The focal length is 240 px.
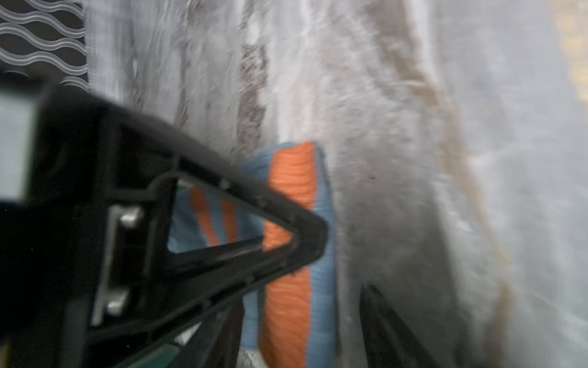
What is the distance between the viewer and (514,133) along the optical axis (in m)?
0.06

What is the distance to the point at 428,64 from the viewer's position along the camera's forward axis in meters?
0.08

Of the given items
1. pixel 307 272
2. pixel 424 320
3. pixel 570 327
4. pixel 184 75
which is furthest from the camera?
pixel 184 75

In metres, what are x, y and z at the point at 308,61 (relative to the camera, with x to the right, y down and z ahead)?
(0.007, -0.055, 0.110)

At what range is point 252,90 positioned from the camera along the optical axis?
0.457 feet

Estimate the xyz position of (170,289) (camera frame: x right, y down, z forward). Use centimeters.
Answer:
(-3.9, 3.1, 7.9)

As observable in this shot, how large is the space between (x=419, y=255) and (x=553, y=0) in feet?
0.25

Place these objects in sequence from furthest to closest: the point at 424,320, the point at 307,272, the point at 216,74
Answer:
the point at 216,74 → the point at 307,272 → the point at 424,320

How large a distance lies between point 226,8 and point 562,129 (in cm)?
17.6

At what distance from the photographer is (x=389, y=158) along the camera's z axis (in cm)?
8.8

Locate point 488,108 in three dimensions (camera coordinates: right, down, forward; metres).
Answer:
(0.057, -0.021, 0.066)

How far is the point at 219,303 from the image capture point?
8.1 cm

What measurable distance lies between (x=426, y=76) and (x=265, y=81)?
0.275ft

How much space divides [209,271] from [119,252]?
33 mm

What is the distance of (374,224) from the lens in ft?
0.31

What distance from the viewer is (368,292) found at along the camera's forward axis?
0.09 m

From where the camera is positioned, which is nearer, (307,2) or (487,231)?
(487,231)

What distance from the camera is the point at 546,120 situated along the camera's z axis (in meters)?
0.06

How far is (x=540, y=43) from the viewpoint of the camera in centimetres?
5.7

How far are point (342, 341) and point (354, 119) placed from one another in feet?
0.30

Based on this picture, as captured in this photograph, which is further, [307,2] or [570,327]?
[307,2]

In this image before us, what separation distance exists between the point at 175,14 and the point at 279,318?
0.777 feet

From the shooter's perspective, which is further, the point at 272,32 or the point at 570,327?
the point at 272,32
